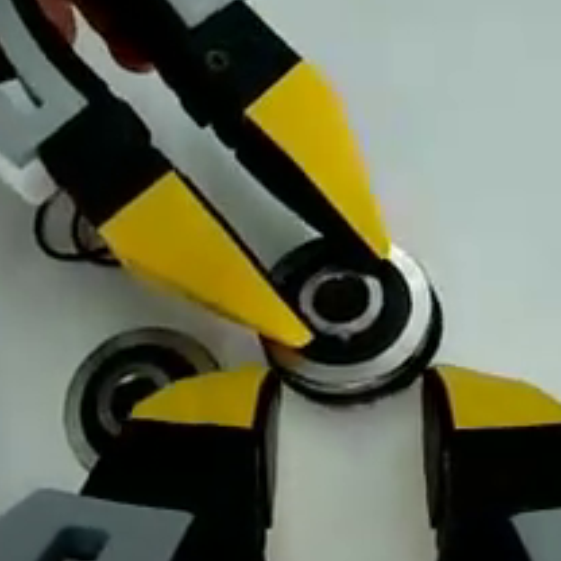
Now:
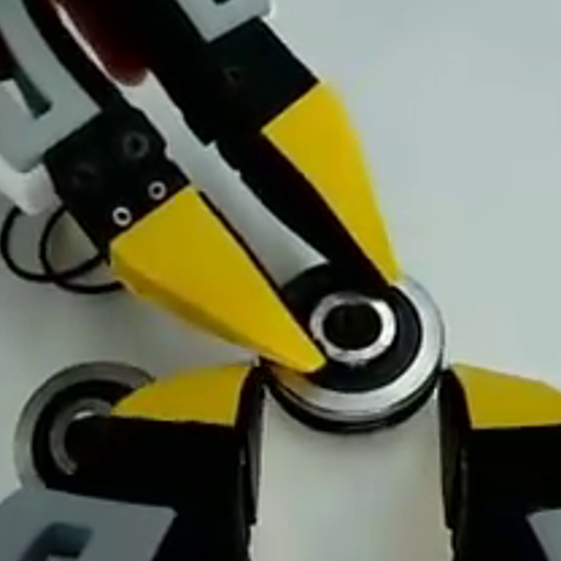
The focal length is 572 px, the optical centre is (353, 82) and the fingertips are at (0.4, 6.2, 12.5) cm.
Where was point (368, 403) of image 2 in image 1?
[357, 374]
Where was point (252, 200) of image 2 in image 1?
[247, 178]
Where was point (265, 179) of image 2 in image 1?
[256, 158]
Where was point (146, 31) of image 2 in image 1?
[142, 22]
